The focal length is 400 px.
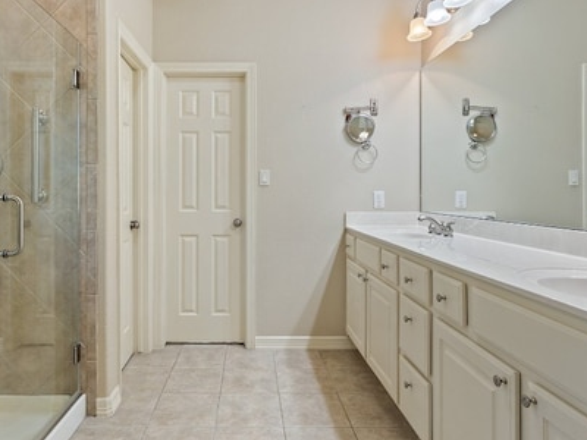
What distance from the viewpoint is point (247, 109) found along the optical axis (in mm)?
2770

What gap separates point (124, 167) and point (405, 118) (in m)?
1.97

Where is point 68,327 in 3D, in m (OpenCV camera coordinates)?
(-1.11, 0.53, 1.97)

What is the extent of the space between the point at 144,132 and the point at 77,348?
1.41 meters

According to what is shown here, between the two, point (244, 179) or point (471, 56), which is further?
point (244, 179)

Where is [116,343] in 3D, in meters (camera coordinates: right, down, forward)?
(-0.95, 0.66, 2.15)

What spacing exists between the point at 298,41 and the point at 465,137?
1.33 metres

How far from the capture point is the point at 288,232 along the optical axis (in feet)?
9.43

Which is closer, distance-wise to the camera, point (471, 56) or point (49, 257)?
point (49, 257)

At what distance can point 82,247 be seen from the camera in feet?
6.53

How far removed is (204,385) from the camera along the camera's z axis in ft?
7.81

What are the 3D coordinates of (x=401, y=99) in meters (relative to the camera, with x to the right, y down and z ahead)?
(0.78, -0.88, 2.86)

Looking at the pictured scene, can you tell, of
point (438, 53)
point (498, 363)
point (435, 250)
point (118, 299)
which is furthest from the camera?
point (438, 53)

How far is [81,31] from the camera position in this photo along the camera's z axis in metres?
1.93

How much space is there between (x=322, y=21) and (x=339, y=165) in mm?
1045

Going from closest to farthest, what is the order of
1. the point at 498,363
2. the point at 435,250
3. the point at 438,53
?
the point at 498,363 < the point at 435,250 < the point at 438,53

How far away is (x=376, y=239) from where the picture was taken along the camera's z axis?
7.14ft

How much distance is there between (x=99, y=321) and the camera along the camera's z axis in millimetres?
2015

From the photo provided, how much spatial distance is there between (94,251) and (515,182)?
6.95 ft

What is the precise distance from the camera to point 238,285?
116 inches

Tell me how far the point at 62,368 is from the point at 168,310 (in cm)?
103

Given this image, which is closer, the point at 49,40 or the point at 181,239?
the point at 49,40

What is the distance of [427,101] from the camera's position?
2.77 m
